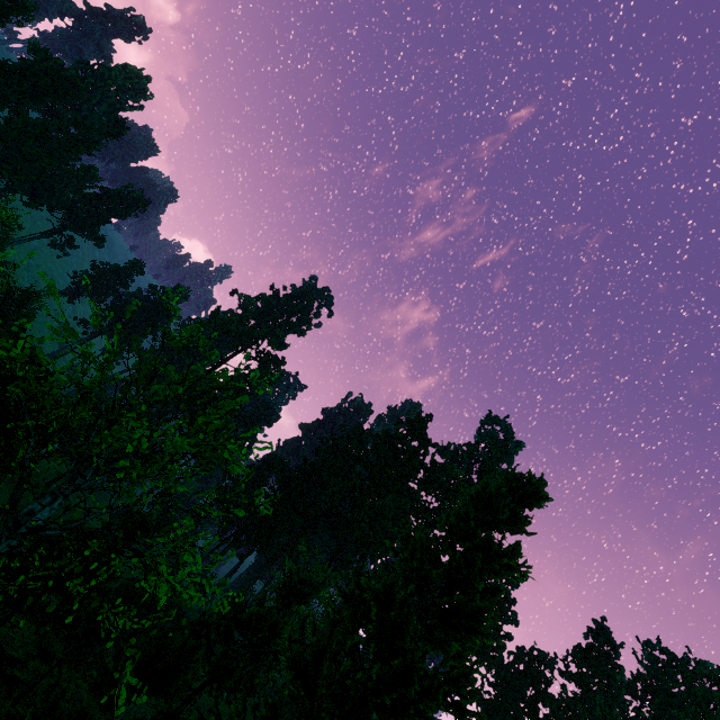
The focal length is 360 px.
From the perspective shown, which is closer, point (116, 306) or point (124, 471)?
point (124, 471)

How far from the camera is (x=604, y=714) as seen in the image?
44.8m

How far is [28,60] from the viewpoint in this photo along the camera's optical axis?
197 feet

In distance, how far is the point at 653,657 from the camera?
5369 cm

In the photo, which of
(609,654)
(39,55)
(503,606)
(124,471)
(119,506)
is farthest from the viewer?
(39,55)

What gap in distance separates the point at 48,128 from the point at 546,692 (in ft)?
381

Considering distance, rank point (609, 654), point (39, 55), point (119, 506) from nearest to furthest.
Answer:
point (119, 506)
point (609, 654)
point (39, 55)

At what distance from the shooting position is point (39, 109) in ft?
217

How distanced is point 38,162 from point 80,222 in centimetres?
1140

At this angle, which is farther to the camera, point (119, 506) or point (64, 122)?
point (64, 122)

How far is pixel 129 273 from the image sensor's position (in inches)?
3041

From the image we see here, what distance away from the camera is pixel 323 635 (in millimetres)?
14055

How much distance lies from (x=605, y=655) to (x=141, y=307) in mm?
93911

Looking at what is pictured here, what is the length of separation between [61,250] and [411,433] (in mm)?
75734

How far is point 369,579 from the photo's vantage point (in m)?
56.0

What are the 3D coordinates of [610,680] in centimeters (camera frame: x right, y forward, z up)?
(3274, 4709, -4187)

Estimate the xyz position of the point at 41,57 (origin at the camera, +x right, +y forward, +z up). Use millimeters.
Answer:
(-54374, 61375, 51497)

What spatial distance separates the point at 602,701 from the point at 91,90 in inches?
4916

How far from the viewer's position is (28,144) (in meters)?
58.1

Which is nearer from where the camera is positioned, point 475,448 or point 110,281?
point 475,448

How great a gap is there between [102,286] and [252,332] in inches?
1433

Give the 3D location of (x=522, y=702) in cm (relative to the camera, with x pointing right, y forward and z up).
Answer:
(2549, 5644, -5370)

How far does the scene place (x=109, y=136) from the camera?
221ft
